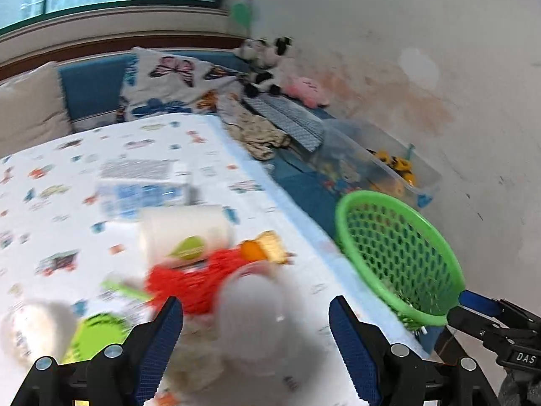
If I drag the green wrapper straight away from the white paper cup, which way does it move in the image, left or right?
left

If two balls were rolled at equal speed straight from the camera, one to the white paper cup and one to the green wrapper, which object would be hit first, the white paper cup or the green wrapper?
the green wrapper

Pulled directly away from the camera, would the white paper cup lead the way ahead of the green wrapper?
yes

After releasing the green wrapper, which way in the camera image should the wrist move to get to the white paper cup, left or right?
right

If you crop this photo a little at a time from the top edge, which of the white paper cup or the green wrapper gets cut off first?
the white paper cup

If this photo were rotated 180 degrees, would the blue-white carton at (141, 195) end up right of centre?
yes

